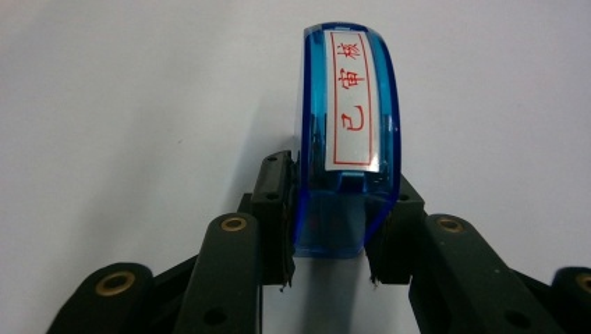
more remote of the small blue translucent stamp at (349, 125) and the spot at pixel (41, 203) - the spot at pixel (41, 203)
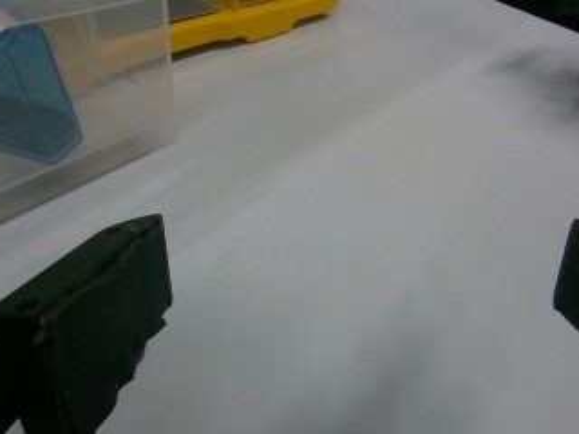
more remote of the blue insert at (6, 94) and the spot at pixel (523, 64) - the spot at pixel (523, 64)
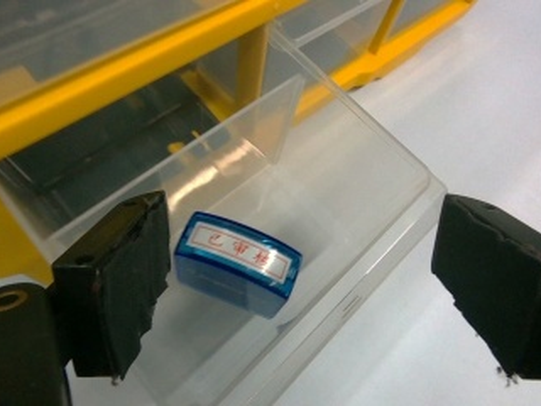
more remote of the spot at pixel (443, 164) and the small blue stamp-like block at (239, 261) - the spot at pixel (443, 164)
